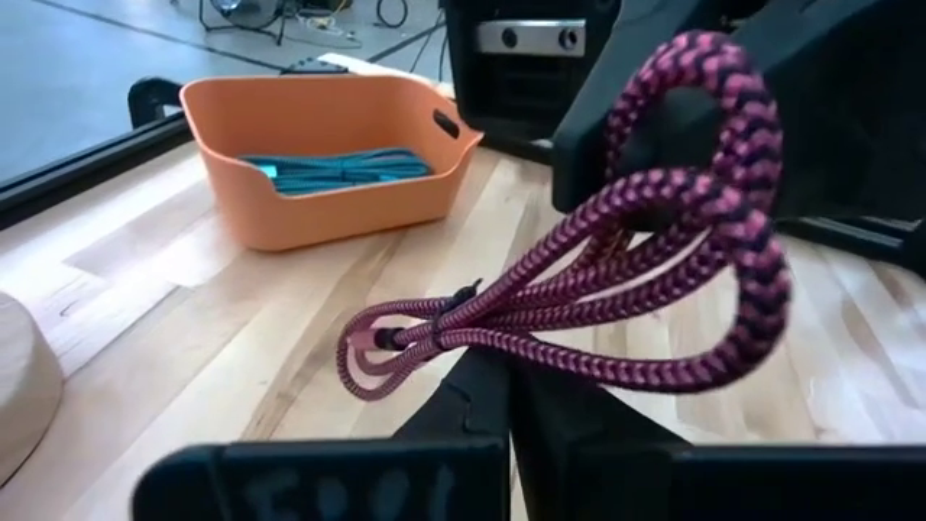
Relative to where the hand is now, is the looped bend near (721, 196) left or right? right
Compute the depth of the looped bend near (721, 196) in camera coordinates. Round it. ~6 cm
